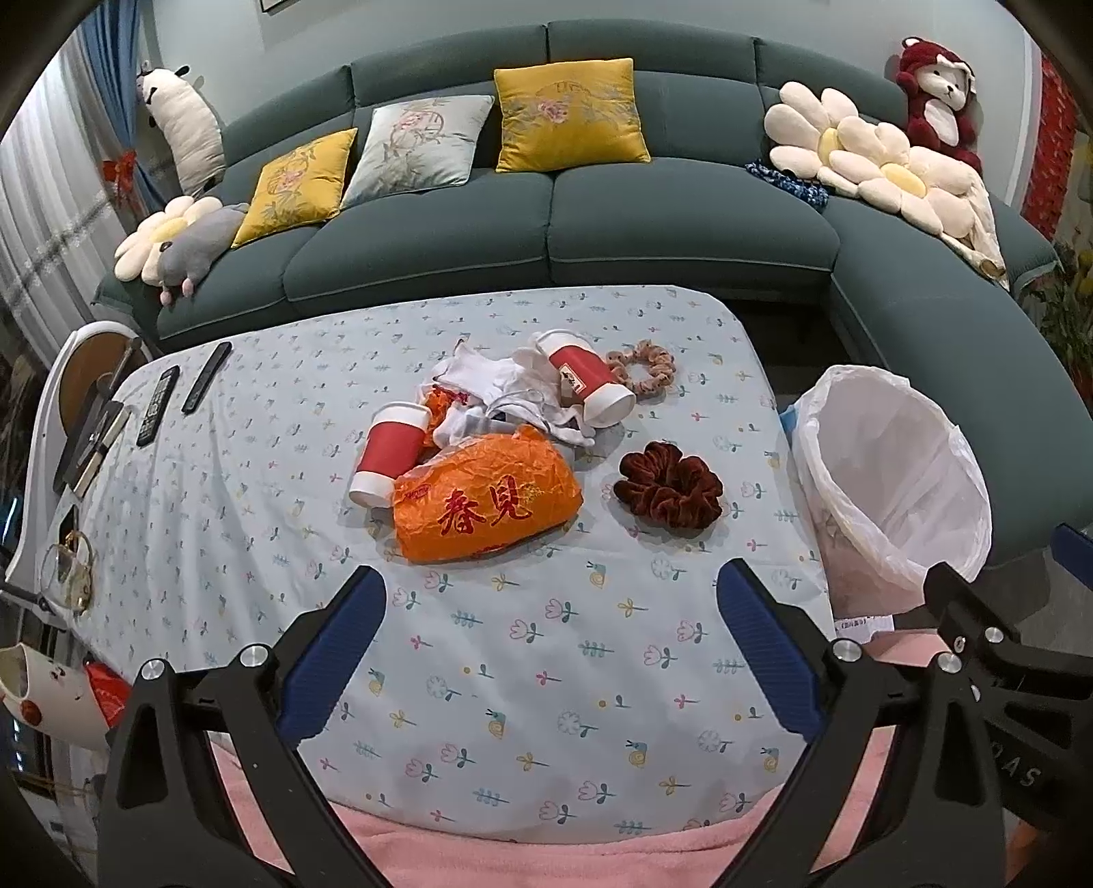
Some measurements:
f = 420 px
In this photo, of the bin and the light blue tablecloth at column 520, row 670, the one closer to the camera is the light blue tablecloth.
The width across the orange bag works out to 86 millimeters.
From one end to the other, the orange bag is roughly 141 millimeters.
